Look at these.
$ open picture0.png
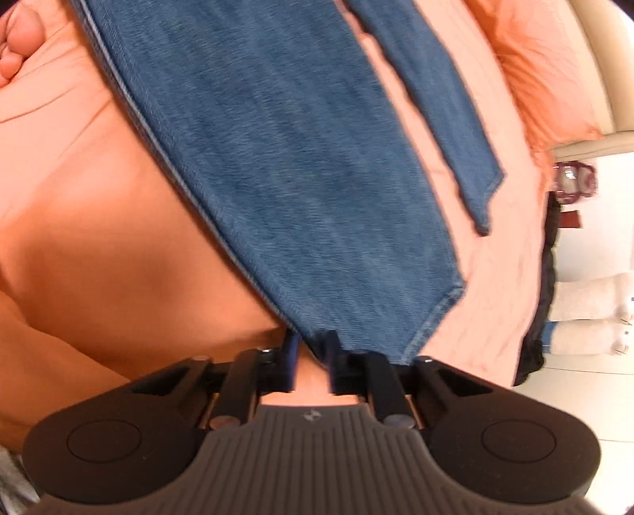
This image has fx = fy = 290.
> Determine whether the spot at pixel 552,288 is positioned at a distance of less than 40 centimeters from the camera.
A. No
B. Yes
A
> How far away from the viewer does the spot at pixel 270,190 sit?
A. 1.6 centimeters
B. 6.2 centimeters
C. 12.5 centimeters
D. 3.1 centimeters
C
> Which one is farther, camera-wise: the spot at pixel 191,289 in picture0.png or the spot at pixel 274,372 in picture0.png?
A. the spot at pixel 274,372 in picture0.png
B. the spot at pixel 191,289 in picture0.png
B
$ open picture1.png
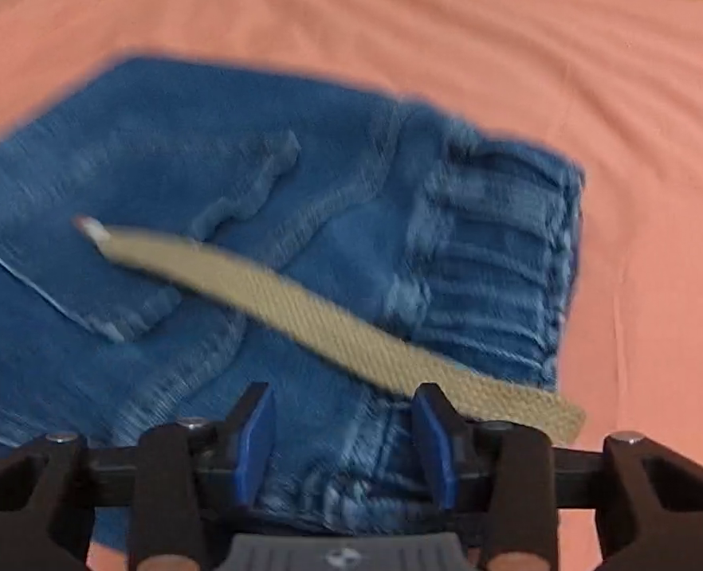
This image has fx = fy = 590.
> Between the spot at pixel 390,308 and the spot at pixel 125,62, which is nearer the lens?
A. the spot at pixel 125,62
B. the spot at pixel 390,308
B
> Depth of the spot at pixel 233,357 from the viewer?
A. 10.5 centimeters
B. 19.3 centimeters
B
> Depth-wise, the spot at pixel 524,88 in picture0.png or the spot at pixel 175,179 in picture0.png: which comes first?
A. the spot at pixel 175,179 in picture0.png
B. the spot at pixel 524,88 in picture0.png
A
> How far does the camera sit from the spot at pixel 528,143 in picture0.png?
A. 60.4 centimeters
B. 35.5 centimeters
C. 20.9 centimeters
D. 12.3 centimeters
A
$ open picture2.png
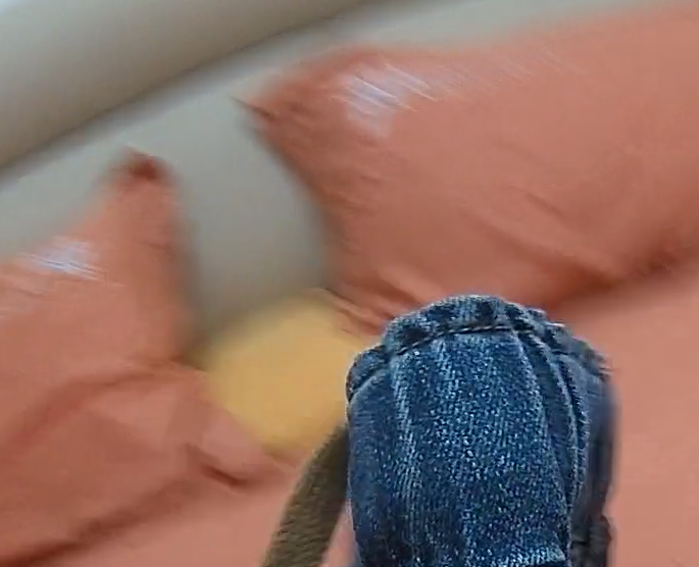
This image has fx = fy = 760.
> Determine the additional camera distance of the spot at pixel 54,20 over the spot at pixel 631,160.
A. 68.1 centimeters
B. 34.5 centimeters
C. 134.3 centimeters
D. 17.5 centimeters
D
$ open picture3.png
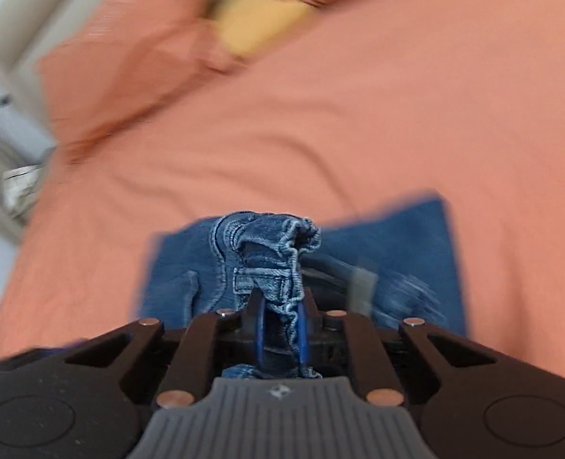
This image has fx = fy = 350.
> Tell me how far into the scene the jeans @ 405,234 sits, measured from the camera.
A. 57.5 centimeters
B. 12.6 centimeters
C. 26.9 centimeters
C
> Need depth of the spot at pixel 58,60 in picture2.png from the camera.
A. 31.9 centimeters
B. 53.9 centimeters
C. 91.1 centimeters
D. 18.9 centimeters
C
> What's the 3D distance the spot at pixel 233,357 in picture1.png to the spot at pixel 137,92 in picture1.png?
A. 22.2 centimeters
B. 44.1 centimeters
A
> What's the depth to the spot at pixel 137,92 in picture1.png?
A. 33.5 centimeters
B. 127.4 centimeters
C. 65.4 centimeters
A
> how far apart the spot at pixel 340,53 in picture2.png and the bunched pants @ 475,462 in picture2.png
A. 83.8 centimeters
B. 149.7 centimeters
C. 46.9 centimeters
A
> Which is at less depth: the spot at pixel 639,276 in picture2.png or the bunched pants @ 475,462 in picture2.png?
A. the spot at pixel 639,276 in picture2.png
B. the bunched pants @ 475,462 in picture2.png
B
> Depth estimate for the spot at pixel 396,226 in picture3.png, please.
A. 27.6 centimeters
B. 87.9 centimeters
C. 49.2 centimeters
A
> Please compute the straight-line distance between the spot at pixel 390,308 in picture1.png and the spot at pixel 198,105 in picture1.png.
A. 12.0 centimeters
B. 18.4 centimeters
B
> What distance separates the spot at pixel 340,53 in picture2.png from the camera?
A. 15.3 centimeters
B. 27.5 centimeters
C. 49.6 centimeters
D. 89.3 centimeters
D
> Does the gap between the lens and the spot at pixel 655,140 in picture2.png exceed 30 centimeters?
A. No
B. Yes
B
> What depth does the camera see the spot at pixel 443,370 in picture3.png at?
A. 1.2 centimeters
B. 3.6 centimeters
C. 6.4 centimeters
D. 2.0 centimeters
C
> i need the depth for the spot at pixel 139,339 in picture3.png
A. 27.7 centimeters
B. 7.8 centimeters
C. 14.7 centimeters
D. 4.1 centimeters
B
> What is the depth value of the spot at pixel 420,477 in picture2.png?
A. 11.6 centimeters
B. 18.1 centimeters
A
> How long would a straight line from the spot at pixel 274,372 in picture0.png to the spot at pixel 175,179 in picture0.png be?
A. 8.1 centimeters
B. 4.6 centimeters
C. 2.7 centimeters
A
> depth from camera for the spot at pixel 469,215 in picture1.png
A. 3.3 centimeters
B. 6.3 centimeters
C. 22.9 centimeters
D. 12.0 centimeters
C
